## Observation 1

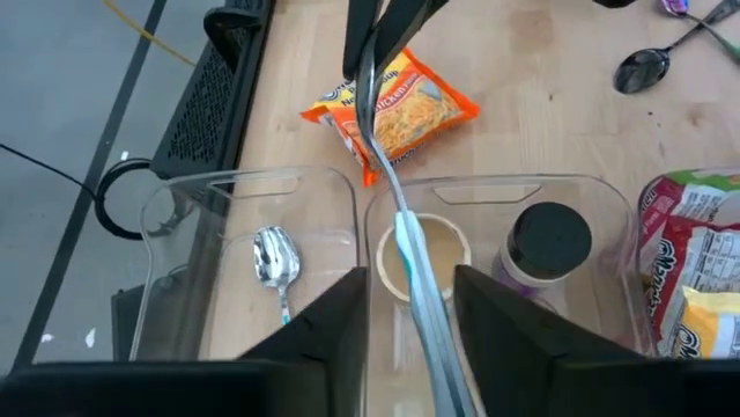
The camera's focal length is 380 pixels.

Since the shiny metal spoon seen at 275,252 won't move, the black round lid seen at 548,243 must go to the left in the image to meet it.
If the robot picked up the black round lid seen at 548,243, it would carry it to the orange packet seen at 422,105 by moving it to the left in the frame.
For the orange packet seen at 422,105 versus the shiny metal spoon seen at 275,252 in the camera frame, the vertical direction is up.
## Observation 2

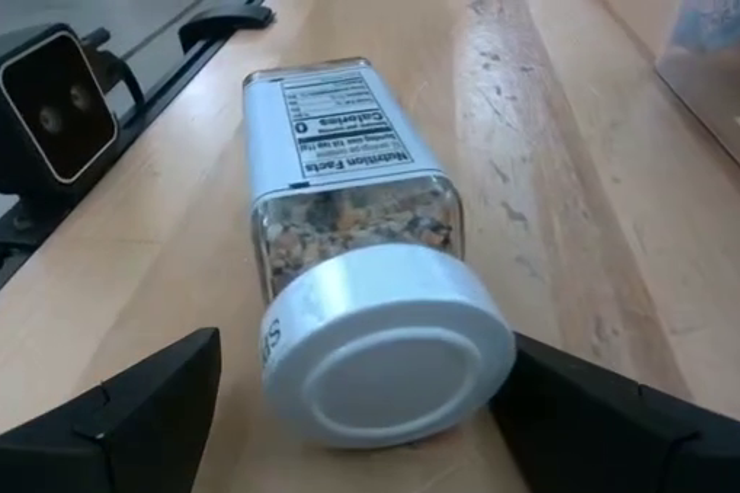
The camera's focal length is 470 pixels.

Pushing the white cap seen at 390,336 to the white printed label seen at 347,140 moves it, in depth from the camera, farther
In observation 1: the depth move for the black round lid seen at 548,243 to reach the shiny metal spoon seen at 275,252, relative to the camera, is farther
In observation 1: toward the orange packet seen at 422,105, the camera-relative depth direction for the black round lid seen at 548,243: farther
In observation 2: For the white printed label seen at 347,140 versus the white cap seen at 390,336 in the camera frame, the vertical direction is up.
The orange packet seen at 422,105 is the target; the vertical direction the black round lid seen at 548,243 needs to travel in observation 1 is up.
